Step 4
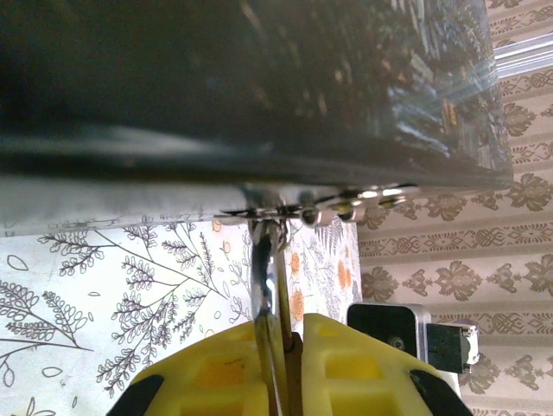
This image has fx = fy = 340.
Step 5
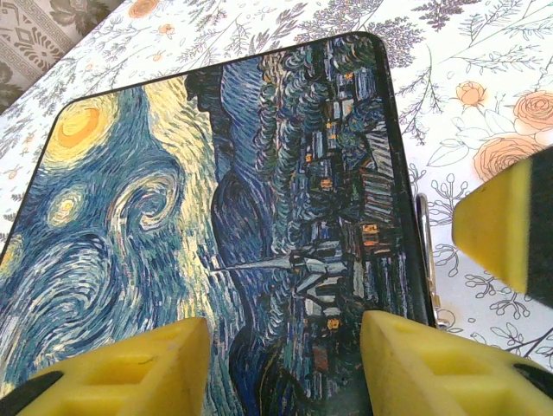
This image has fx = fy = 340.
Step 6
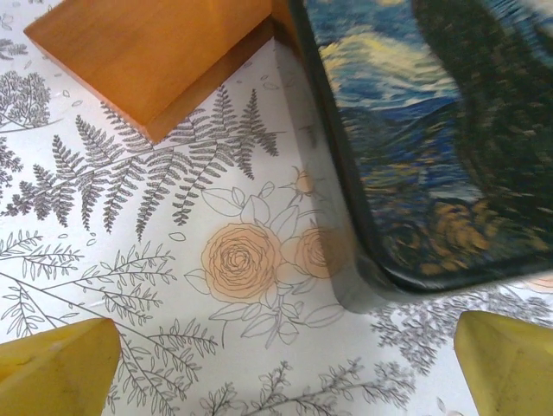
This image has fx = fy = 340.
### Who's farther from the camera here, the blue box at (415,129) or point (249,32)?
point (249,32)

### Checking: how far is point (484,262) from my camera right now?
3.1 inches

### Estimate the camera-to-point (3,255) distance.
7.0 inches

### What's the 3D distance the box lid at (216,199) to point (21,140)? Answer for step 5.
12.8 inches

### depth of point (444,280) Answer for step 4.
23.1 inches

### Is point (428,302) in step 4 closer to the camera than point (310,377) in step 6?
no

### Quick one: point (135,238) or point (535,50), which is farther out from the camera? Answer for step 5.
point (535,50)

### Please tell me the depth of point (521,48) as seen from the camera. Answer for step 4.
24.0 inches

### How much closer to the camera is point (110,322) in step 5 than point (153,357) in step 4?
1.1 inches

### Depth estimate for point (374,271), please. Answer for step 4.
25.2 inches

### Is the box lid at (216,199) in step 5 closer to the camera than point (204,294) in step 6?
yes

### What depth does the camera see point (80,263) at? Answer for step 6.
6.8 inches

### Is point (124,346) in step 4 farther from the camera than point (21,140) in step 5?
no

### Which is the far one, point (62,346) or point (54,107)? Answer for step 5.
point (54,107)

